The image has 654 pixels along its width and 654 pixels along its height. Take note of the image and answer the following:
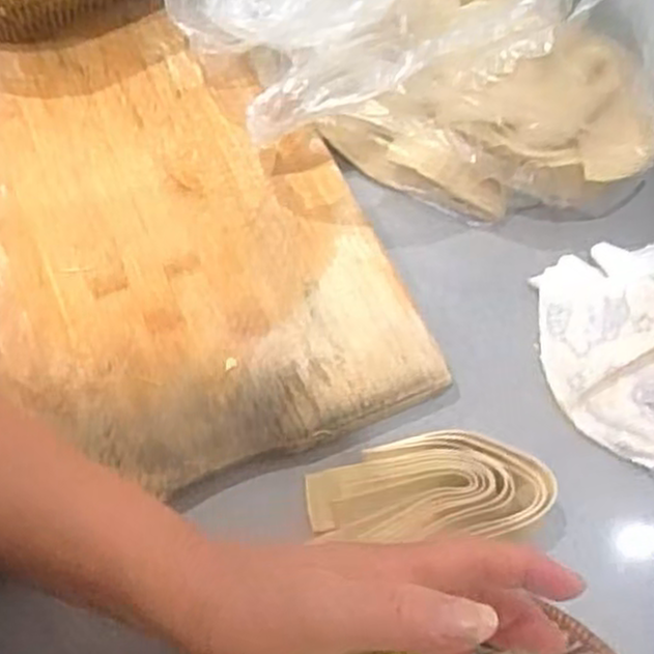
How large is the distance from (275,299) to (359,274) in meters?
0.053

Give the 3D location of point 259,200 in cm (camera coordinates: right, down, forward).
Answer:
(-4.3, -7.9, 49.8)

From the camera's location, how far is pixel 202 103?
520 millimetres

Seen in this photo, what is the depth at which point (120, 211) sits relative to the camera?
490 mm

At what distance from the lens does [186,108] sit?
522 millimetres

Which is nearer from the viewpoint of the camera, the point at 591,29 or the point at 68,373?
the point at 68,373

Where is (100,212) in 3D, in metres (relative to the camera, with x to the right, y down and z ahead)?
(-0.142, -0.071, 0.489)

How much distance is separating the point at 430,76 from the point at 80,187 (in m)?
0.225

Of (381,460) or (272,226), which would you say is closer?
(381,460)

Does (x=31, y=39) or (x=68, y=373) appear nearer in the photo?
(x=68, y=373)

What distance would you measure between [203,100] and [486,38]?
0.594 feet

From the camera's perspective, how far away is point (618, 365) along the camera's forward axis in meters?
0.475

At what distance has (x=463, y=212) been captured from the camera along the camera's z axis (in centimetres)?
52.3

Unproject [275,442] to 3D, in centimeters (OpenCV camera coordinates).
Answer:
(-2.9, 6.3, 43.6)

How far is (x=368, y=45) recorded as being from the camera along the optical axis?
501 mm

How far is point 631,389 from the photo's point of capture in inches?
18.49

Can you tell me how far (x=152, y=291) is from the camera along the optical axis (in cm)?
46.6

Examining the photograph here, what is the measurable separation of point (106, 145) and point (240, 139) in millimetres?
90

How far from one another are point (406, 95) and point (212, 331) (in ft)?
0.603

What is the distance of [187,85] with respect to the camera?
0.524 metres

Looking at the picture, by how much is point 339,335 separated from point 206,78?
0.651 feet
